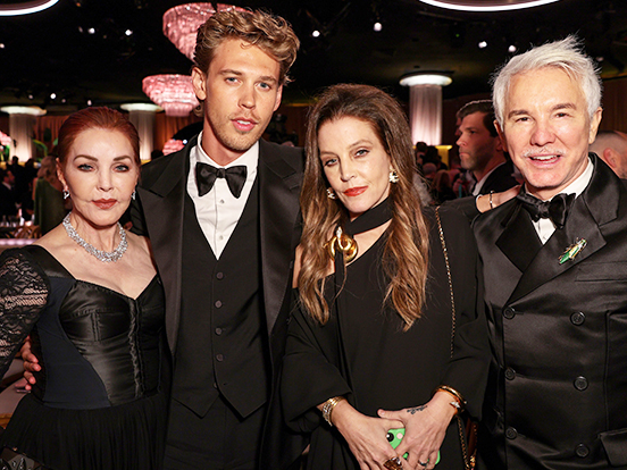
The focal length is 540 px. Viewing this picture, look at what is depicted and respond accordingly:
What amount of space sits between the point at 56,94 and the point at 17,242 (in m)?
11.0

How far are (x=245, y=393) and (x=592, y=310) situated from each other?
3.72ft

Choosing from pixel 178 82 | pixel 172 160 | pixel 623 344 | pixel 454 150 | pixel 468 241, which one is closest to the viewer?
pixel 623 344

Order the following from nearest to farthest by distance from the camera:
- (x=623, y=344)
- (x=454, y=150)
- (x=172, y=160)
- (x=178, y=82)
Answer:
(x=623, y=344)
(x=172, y=160)
(x=178, y=82)
(x=454, y=150)

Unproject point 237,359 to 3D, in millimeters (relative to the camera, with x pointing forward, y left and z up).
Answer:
(1879, 263, -433)

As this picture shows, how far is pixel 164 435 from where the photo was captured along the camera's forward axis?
1913 mm

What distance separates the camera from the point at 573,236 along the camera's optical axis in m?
1.52

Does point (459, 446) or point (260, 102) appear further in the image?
point (260, 102)

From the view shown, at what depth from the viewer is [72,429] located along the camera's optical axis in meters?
1.72

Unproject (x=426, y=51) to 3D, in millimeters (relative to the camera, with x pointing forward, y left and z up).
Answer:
(10505, -2198, 3564)

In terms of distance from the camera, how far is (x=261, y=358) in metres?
1.90

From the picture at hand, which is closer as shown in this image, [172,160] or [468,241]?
[468,241]

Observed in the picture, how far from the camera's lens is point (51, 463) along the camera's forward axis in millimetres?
1709

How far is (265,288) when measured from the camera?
5.90 ft

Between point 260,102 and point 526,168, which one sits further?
point 260,102

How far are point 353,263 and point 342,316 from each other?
0.18 m

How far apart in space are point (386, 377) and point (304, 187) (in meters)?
0.72

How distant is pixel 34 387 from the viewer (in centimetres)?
185

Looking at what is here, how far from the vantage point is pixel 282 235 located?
1872mm

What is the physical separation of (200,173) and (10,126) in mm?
19714

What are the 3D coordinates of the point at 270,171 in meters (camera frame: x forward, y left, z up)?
(2.02, 0.16, 0.23)

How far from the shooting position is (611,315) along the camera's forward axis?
4.80ft

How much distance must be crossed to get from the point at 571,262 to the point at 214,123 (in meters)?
1.31
